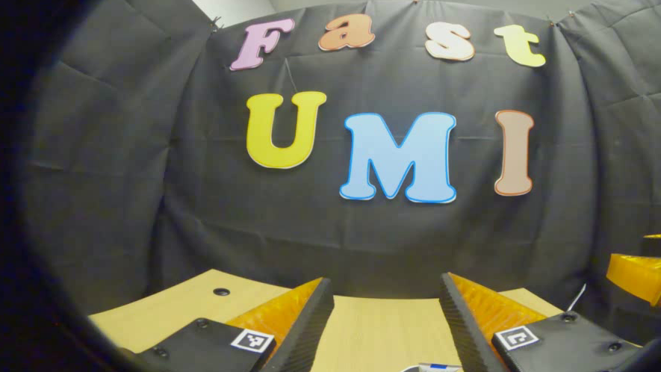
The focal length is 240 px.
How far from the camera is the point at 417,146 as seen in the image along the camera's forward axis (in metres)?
0.723

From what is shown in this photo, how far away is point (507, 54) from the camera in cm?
51.8

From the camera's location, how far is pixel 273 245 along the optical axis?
0.907 meters

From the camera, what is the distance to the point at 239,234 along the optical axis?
94.2 cm

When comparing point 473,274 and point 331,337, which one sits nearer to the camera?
point 331,337

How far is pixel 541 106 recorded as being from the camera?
1.675ft

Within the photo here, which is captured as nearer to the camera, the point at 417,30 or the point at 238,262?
the point at 417,30

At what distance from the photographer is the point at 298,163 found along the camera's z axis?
856 millimetres

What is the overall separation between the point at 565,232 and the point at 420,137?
0.679m

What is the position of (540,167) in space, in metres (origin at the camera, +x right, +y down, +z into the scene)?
(0.670, -0.059, 0.550)

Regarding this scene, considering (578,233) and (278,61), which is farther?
(278,61)

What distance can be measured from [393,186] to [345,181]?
0.162 meters

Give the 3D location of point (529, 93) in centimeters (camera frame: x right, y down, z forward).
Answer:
(63.3, -35.1, 52.2)

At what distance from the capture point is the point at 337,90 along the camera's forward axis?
0.790m

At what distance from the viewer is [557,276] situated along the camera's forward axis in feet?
1.765

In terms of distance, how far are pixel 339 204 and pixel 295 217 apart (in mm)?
183

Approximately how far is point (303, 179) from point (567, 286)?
1183 millimetres

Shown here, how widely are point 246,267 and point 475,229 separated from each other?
0.929 meters

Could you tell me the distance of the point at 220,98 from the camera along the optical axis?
37.32 inches

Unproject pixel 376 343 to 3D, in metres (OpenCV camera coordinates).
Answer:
(0.083, 0.452, 0.472)

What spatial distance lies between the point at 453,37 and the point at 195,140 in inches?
45.60
